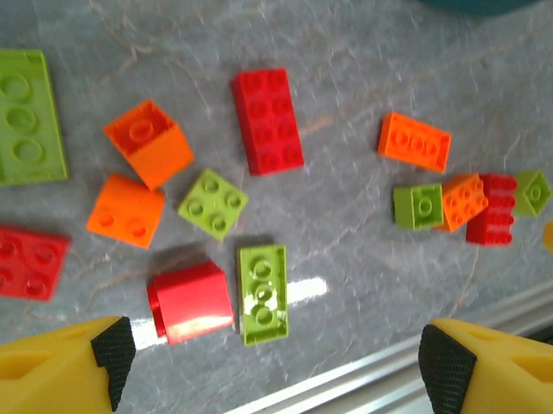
Question: Can I get the width of the red oblong brick at (268, 121) in cm? Answer in JSON.
Answer: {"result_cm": 3.5}

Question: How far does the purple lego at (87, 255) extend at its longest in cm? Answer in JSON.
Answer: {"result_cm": null}

Question: Do you see a green oblong lego anywhere? Answer in JSON.
Answer: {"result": true}

